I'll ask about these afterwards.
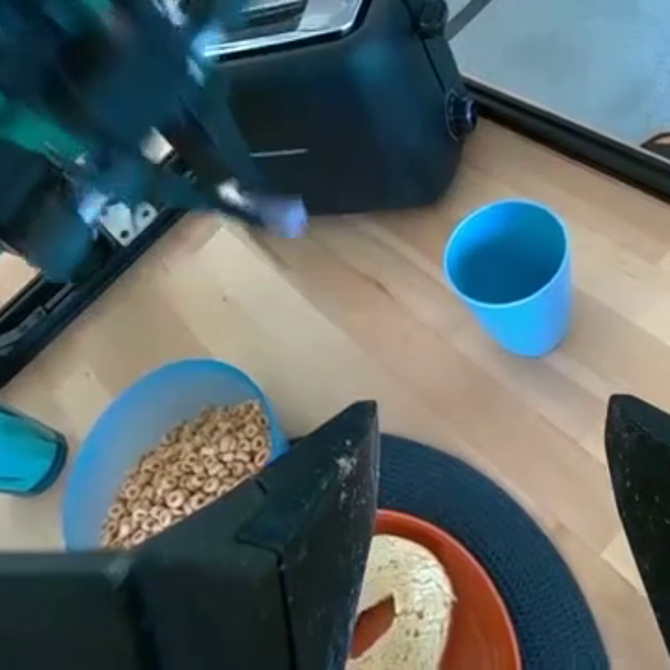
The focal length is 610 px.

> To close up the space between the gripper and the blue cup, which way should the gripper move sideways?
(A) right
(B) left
A
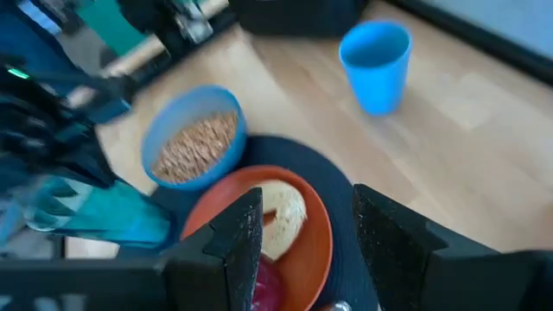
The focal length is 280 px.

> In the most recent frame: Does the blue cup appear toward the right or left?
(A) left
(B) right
B
